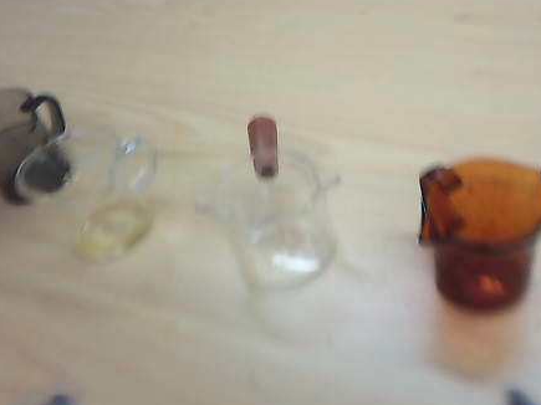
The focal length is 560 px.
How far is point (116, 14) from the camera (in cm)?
59.2
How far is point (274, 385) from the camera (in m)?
0.281
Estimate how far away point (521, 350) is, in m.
0.276
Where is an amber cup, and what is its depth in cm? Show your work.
Position in the image: (488, 208)
Endpoints: (485, 308), (488, 159)
Size in pixels = √((488 - 485)² + (308 - 159)²) = 149 px
Physical size ≈ 7.6 cm
Distance from the camera = focal length × physical size / size in pixels = 560 × 7.6 / 149 = 28.6 cm
